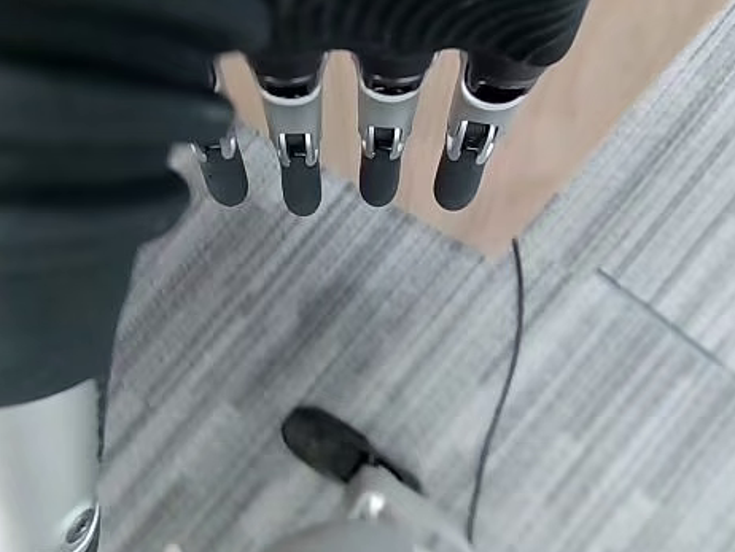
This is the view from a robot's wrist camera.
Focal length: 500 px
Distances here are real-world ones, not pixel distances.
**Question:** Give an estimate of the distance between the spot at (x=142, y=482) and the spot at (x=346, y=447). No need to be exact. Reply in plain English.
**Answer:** Estimated: 10 in.

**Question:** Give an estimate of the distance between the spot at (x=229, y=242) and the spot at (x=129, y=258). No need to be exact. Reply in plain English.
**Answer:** Estimated: 23 in.

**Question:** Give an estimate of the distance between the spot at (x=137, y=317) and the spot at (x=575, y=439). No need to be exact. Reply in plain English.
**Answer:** Estimated: 22 in.

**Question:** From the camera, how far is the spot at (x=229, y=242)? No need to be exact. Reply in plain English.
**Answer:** About 25 in.

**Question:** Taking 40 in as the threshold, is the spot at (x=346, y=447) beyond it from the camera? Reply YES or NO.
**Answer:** NO.

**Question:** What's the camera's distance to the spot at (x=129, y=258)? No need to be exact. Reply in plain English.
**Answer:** Close to 3 in.

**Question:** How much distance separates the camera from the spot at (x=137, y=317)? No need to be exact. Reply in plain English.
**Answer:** Depth: 24 in.

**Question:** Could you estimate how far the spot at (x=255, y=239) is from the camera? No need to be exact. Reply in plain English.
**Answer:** Somewhere near 25 in.

